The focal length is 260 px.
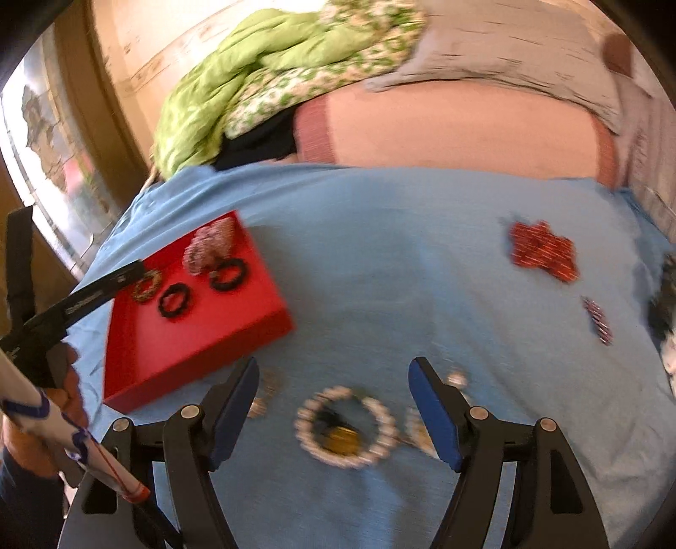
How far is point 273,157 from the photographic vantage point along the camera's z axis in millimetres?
582

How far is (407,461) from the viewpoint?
0.487ft

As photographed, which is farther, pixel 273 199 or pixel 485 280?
pixel 273 199

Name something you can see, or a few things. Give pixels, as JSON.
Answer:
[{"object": "red tray", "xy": [203, 338]}]

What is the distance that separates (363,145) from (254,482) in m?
0.57

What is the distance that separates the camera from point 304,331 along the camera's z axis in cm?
24.4

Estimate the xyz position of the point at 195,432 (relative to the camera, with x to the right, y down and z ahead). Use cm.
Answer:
(-4.2, 4.3, 6.2)

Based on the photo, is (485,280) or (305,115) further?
(305,115)

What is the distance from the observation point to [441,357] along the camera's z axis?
198 millimetres

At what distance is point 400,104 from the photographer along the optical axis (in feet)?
1.33

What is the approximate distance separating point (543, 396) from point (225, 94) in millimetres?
815

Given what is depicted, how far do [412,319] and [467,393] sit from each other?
0.09 metres

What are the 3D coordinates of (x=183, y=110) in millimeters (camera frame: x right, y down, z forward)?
(-412, -493, 491)

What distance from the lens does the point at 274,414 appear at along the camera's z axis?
193 millimetres

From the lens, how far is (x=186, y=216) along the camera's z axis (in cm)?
46.4

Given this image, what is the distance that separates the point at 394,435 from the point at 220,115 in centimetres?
76.2

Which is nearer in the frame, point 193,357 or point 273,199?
point 193,357

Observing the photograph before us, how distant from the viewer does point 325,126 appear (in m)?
0.47
